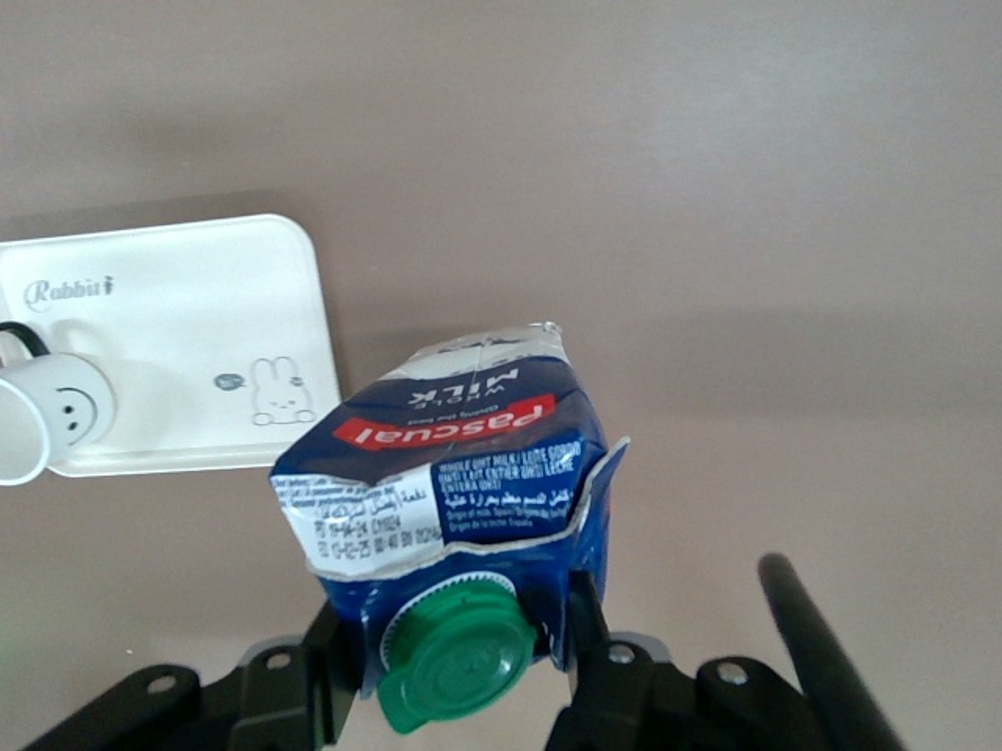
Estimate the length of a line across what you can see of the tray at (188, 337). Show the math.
True span ≈ 22.1 cm
Edge pixels: (156, 229), (182, 470)
Span in pixels = √((182 - 156)² + (470 - 229)²) = 242 px
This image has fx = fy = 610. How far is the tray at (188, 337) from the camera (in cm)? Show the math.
Distance from the camera = focal length × true span / span in pixels = 610 × 22.1 / 242 = 55.7 cm
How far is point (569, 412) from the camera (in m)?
0.142
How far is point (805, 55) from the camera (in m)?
0.434
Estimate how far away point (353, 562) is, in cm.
12.2
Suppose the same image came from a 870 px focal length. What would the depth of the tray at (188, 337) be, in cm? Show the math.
Distance from the camera = focal length × true span / span in pixels = 870 × 22.1 / 242 = 79.5 cm
